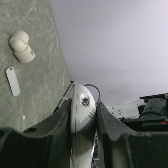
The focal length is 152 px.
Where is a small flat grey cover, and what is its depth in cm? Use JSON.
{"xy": [13, 81], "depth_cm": 31.8}
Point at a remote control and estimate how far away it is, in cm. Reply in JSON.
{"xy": [83, 115], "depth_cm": 10.6}
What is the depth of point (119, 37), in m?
0.700
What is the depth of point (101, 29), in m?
0.691
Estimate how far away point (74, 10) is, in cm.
66.8
